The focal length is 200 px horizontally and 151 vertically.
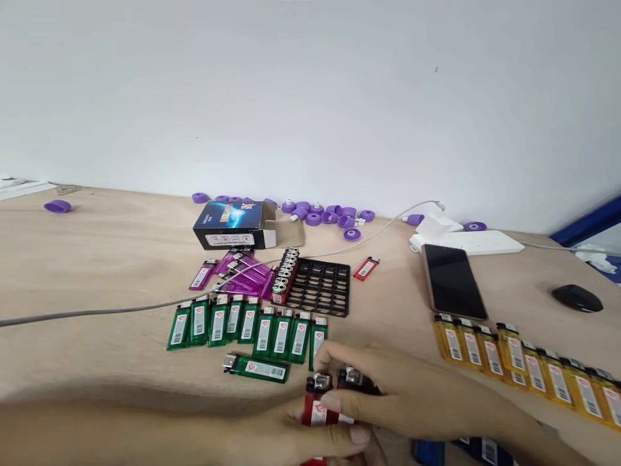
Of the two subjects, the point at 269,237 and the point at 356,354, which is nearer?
the point at 356,354

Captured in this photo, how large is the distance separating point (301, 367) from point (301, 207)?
41.2cm

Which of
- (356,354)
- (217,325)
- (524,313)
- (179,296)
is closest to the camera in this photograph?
(356,354)

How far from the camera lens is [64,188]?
551mm

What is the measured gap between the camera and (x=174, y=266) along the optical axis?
358mm

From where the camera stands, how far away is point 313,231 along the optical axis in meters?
0.483

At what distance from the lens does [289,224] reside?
0.493 meters

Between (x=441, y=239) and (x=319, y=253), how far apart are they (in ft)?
0.907

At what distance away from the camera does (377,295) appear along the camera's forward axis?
1.147ft

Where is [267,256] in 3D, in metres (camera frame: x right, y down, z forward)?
(-0.087, 0.062, 0.394)

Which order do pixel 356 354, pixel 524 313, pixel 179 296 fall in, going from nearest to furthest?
pixel 356 354 < pixel 179 296 < pixel 524 313

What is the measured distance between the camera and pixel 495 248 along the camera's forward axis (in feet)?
1.479

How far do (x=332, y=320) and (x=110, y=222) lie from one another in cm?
56.5

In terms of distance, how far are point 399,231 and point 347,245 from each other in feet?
0.530

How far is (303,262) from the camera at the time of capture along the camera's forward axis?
390 millimetres

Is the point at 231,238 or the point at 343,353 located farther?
the point at 231,238

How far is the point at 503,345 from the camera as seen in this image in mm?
293

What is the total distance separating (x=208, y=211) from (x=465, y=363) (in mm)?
502

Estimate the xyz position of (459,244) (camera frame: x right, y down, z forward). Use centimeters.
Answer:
(31.9, 3.2, 45.5)

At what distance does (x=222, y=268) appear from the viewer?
35.5 centimetres

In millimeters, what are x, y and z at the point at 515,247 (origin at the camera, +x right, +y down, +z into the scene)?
(449, 41, 476)

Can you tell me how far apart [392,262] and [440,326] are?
0.499 ft

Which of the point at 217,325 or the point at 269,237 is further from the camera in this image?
the point at 269,237
